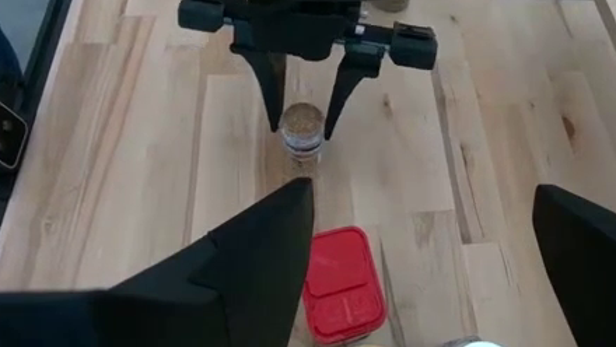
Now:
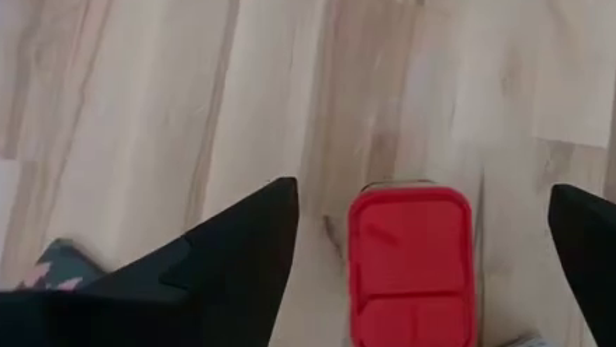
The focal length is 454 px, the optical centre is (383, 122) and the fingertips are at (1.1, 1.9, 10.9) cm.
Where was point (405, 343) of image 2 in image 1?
[342, 322]
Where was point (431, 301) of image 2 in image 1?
[354, 292]
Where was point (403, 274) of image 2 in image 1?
[335, 279]
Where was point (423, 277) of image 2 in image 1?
[347, 278]
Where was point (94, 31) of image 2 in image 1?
[92, 201]
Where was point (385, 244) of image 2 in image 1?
[321, 263]
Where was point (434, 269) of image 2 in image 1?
[352, 272]
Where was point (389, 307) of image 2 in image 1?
[329, 301]
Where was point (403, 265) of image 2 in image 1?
[333, 274]
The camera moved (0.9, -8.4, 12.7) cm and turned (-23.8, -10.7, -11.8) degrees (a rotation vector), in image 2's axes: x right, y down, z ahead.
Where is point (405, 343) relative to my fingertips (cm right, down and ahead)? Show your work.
Match in image 1: (342, 322)
Lens distortion: small
Without the rotation = (342, 322) rotated by (23.8, 10.7, 11.8) degrees = (409, 119)
Shift in y = 119 - 343 = -224 px
Pixels from centre = 119 - 122 = -3 px
Depth = (focal length * move down - pixels from centre * move ahead) / shift = (454 * (-8.4) - (-3) * 12.7) / (-224) = (-3813.6 - (-38.1)) / (-224) = -3775.5 / (-224) = 16.9 cm
Right of the camera = (x - centre x) * depth / focal length = (405 - 383) * 16.9 / 454 = 0.8 cm
Down from the camera = (y - centre y) * depth / focal length = (343 - 122) * 16.9 / 454 = 8.2 cm
Offset = (right, down, depth) - fingertips = (0.8, 8.2, 16.9) - (1.1, 1.9, 10.9) = (-0.3, 6.3, 6.0) cm
Would closing now pinch that exact spot? no
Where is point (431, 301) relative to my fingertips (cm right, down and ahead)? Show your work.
Match in image 1: (354, 292)
Lens distortion: small
Without the rotation = (354, 292) rotated by (23.8, 10.7, 11.8) degrees = (426, 97)
Shift in y = 97 - 301 = -204 px
Pixels from centre = 97 - 122 = -25 px
Depth = (focal length * move down - pixels from centre * move ahead) / shift = (454 * (-8.4) - (-25) * 12.7) / (-204) = (-3813.6 - (-317.5)) / (-204) = -3496.1 / (-204) = 17.1 cm
Right of the camera = (x - centre x) * depth / focal length = (431 - 383) * 17.1 / 454 = 1.8 cm
Down from the camera = (y - centre y) * depth / focal length = (301 - 122) * 17.1 / 454 = 6.7 cm
Offset = (right, down, depth) - fingertips = (1.8, 6.7, 17.1) - (1.1, 1.9, 10.9) = (0.7, 4.8, 6.2) cm
Would closing now pinch that exact spot? no
